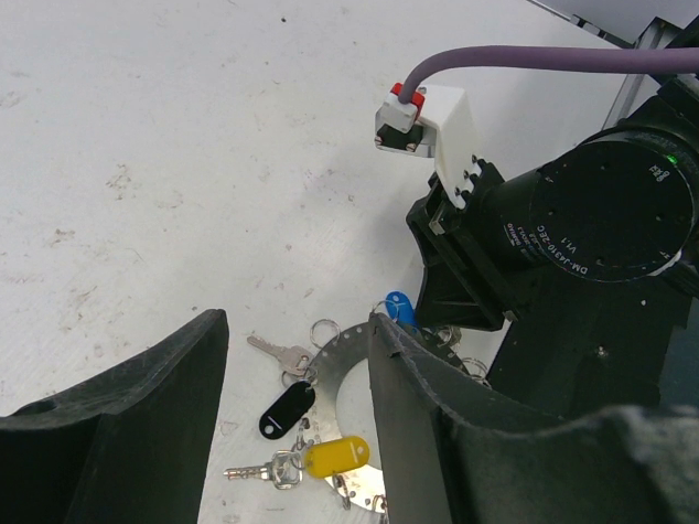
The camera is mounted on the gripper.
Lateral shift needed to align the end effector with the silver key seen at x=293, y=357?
left by 10mm
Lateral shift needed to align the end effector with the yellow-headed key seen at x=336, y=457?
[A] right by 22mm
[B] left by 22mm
A
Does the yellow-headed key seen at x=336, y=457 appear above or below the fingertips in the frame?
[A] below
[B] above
A
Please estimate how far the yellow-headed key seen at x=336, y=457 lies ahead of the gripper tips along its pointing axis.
26mm
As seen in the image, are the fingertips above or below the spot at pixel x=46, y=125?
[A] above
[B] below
B
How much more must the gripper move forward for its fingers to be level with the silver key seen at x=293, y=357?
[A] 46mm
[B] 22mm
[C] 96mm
C
